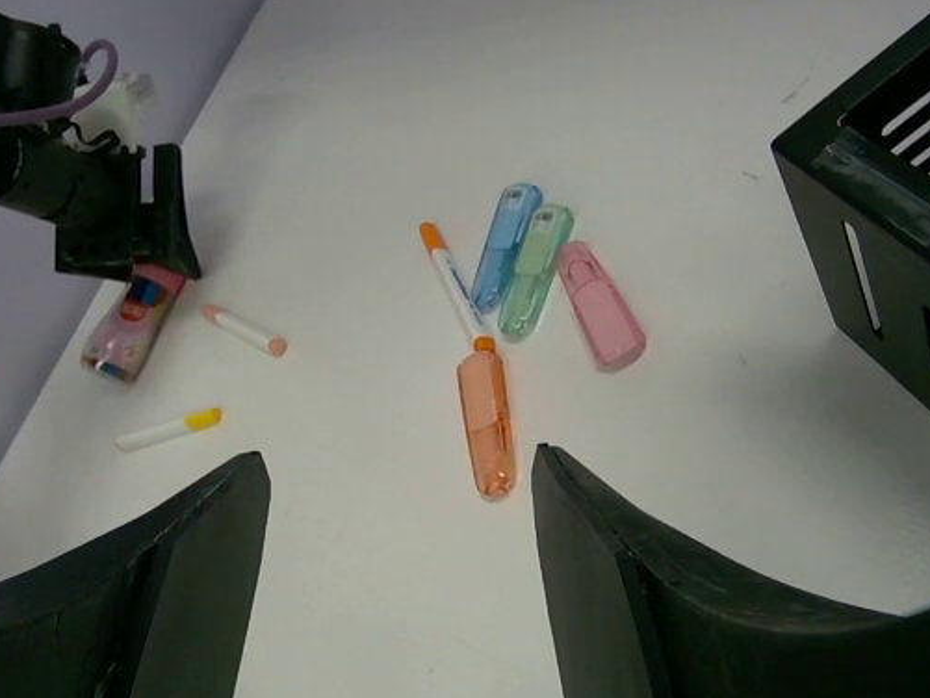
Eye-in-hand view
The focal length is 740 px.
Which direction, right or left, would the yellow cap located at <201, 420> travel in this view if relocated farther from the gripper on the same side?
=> left
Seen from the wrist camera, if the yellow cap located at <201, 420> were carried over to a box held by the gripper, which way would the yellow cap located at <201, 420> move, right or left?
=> right
